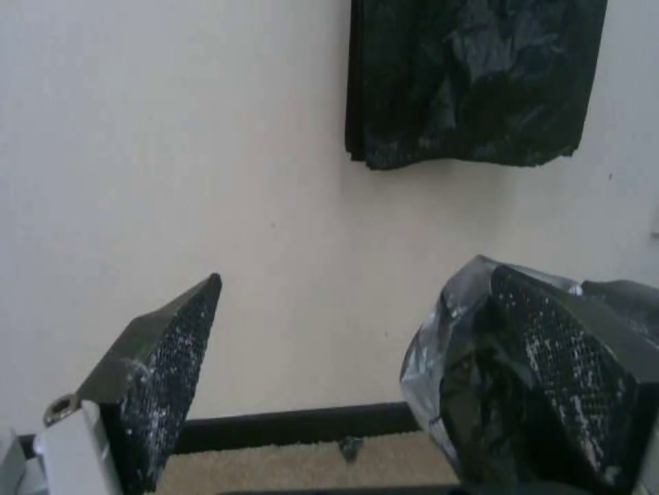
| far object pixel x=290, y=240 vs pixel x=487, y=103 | pixel x=290, y=240 |
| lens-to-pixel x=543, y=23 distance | 15 inches |
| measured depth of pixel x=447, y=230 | 22 inches |
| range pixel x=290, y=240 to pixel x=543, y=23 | 15 inches |
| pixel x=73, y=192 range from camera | 18 inches |
